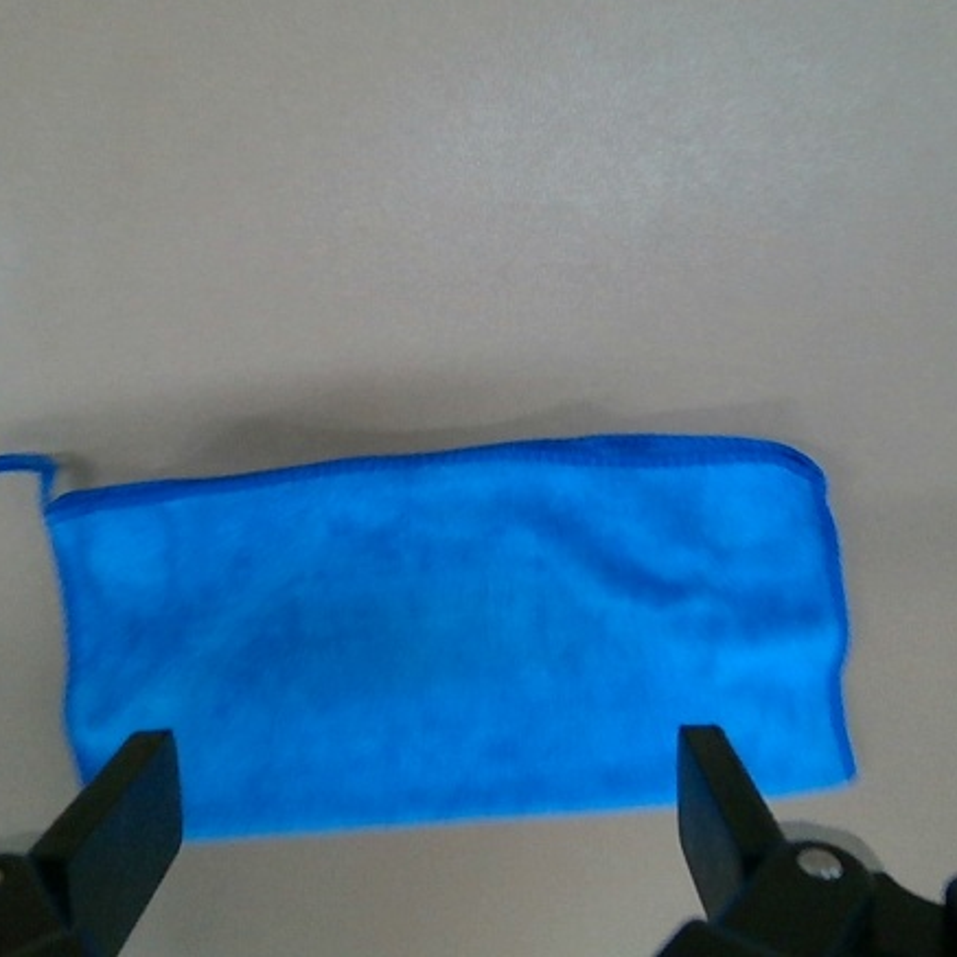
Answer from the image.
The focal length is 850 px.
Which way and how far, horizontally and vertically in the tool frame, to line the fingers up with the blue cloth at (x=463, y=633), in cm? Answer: 0.4 to the right and 3.2 down
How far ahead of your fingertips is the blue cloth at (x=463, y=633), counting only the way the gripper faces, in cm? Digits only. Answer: 15.0
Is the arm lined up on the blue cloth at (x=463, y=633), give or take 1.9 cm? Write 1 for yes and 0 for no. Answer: 0
